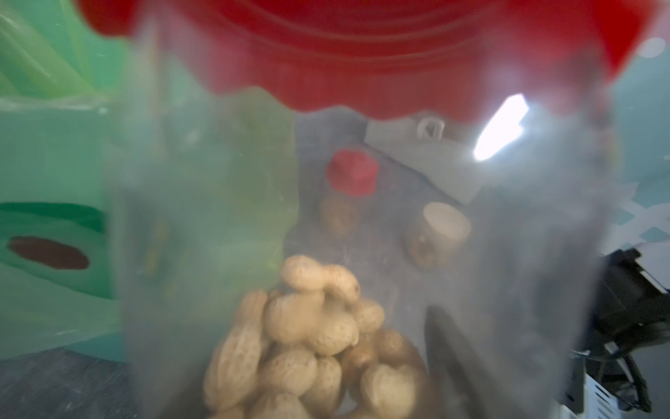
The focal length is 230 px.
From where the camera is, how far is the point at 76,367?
0.706ft

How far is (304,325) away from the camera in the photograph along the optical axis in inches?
2.96

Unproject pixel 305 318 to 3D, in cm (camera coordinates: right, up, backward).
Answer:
(-1.1, -3.5, -7.7)

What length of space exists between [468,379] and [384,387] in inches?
0.87

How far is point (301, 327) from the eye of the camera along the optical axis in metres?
0.075

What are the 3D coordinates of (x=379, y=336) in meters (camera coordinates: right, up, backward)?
(0.014, -0.042, -0.080)

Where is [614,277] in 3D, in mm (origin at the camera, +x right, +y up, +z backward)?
(335, -84, -283)

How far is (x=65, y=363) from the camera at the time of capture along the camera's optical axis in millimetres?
216

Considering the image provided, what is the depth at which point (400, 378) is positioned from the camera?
64 millimetres

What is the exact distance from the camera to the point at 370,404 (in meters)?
0.061

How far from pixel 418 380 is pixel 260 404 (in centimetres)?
4.2

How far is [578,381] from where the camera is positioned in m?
0.307

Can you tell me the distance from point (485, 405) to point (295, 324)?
5.3 centimetres

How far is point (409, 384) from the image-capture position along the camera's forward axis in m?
0.063

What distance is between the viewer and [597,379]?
1.057 feet
